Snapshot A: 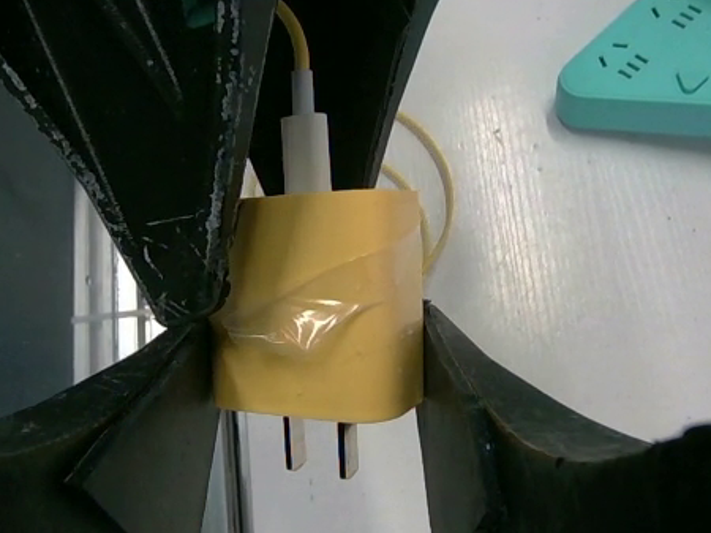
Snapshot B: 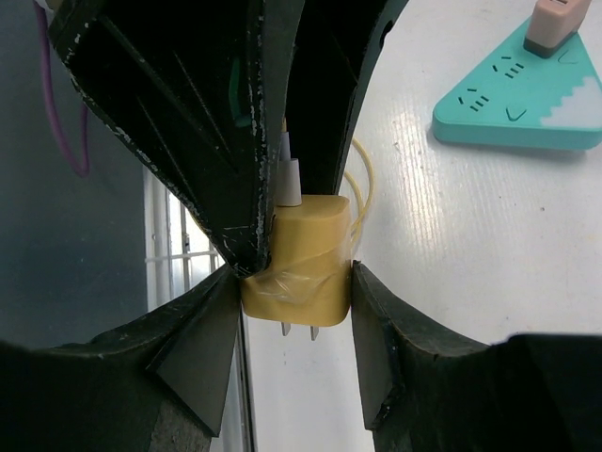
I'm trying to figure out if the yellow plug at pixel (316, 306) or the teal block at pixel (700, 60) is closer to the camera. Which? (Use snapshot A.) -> the yellow plug
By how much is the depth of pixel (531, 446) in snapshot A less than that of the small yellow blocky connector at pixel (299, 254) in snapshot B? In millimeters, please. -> 57 millimetres
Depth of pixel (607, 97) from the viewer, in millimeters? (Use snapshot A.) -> 329 millimetres
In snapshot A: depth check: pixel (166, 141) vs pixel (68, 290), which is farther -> pixel (68, 290)
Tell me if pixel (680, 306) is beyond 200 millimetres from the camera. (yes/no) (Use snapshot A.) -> yes
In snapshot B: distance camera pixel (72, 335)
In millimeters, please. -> 381 millimetres
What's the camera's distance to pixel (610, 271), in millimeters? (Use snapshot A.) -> 343 millimetres
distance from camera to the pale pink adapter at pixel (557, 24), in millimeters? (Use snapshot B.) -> 280 millimetres
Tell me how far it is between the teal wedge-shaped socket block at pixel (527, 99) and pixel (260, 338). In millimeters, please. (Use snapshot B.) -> 315 millimetres
